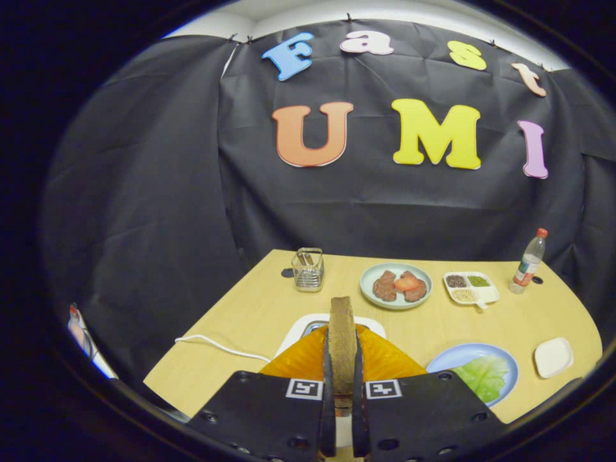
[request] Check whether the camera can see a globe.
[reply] nope
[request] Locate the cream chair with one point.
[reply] I can't answer that: there isn't a cream chair in the photo.
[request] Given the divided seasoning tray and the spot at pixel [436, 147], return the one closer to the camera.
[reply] That would be the divided seasoning tray.
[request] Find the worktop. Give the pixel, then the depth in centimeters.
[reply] [240, 308], 47 cm
